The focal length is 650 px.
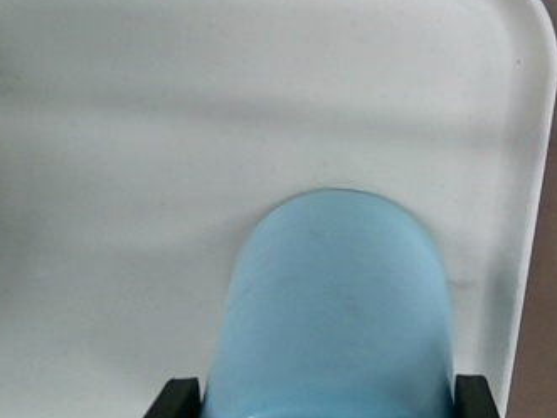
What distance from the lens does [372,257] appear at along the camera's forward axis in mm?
170

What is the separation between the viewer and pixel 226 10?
0.603 feet

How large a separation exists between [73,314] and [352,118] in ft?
0.36

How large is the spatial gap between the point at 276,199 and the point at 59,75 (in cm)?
7.2

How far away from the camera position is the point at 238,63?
18.9cm

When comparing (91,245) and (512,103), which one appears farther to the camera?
(91,245)

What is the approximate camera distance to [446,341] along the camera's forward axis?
162mm

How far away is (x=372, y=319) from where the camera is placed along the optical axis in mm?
147

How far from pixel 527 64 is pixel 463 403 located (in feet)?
0.32

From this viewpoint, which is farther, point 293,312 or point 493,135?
point 493,135

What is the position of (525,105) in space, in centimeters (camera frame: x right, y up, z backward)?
(7.2, 3.0, -18.2)

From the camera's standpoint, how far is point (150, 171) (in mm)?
204

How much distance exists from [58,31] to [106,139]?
3.3 cm

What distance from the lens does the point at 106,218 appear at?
211 millimetres

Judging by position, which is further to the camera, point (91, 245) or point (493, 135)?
point (91, 245)

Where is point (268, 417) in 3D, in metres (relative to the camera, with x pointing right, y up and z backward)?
(-0.001, -0.038, -0.126)

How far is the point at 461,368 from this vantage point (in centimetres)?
21.5
